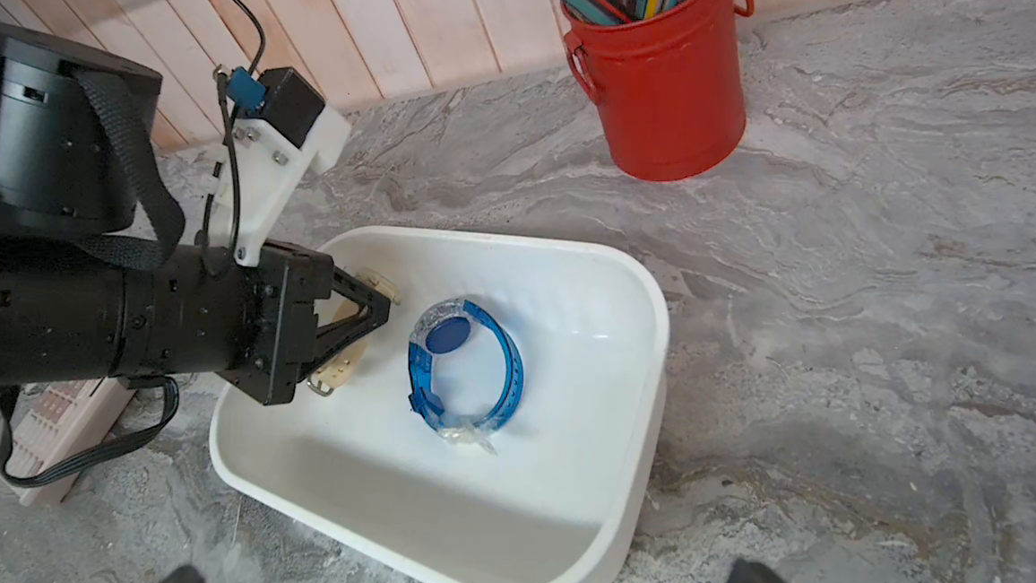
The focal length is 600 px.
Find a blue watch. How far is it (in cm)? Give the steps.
Location: (446, 322)
Edges: (411, 336), (516, 408)
Size in the image = √((516 − 411)² + (408 − 336)²) = 127 px
Actual size ≈ 7.8 cm
Depth = focal length × actual size ÷ size in the image = 600 × 7.8 ÷ 127 = 36.9 cm
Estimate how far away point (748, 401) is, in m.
0.300
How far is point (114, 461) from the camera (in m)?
0.481
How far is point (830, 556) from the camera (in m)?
0.250
